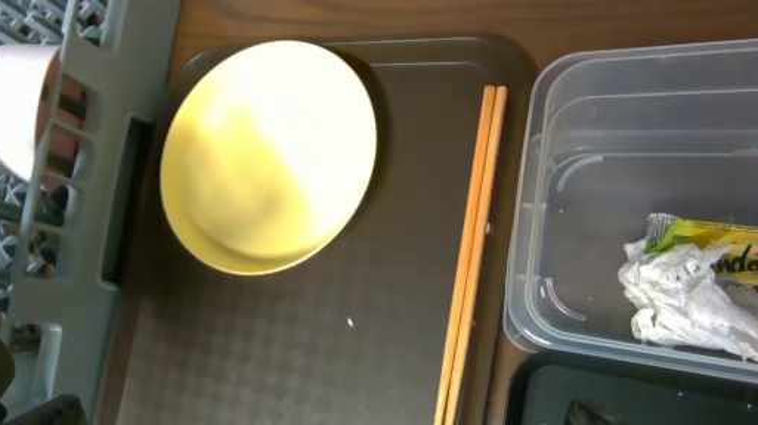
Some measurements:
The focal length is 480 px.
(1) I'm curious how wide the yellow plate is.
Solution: 185 mm.
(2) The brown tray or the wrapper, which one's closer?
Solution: The wrapper.
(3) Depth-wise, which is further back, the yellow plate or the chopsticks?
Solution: The yellow plate.
